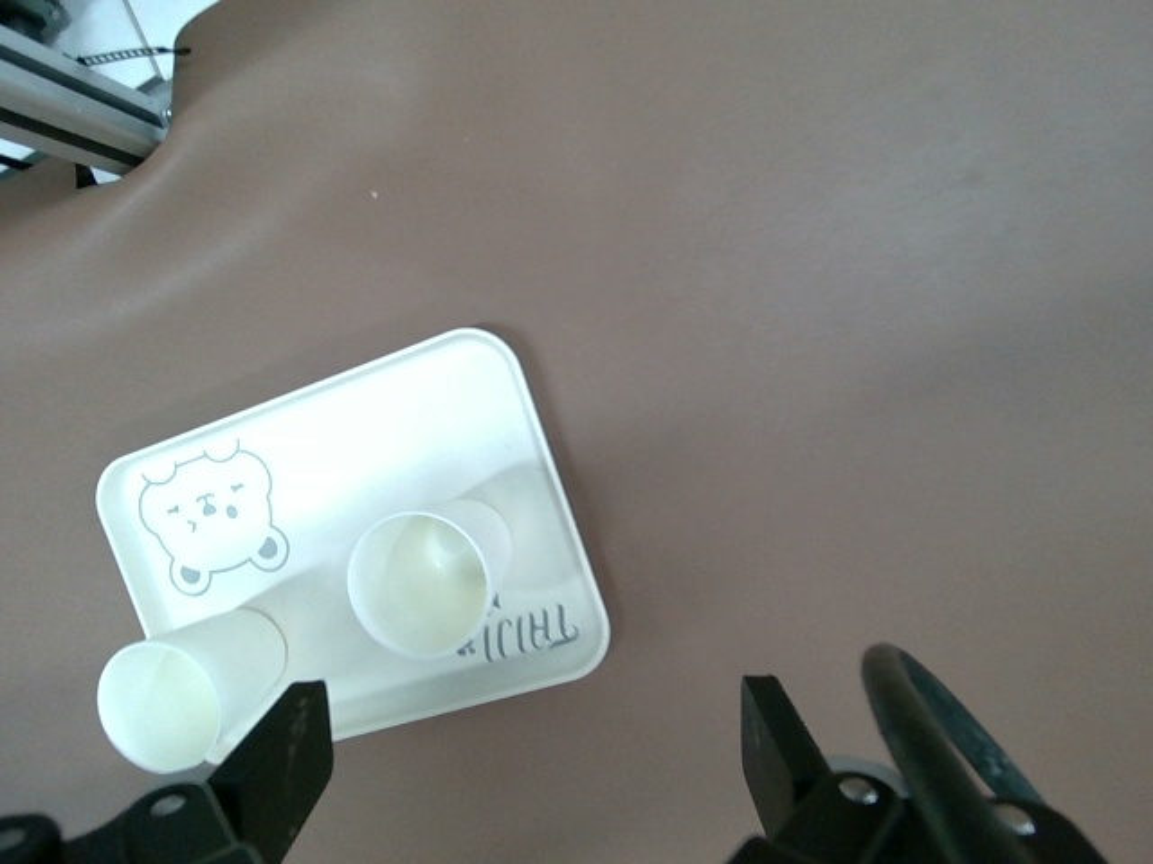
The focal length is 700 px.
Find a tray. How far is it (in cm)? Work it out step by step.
Position in the image: (426, 423)
Opposite edges: (291, 393), (413, 718)
Apparent size = sqrt((413 - 291)^2 + (718 - 393)^2) = 347 px
Real size ≈ 22.3 cm
Depth = focal length * real size / apparent size = 700 * 22.3 / 347 = 45.0 cm
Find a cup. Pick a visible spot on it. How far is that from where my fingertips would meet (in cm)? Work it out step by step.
Where the fingertips would meet: at (535, 688), depth ≈ 16.4 cm
Cup: at (177, 688), depth ≈ 38.8 cm
Forward = object depth - fingertip depth = 38.8 - 16.4 = 22.4 cm
Right of the fingertips ≈ -21.6 cm
Down from the fingertips ≈ 8.3 cm
Distance = sqrt(forward^2 + right^2 + down^2) = sqrt(22.4^2 + (-21.6)^2 + 8.3^2) = 32.2 cm
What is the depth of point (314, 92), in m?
0.419
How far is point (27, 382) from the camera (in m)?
0.476
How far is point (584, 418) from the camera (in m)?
0.413
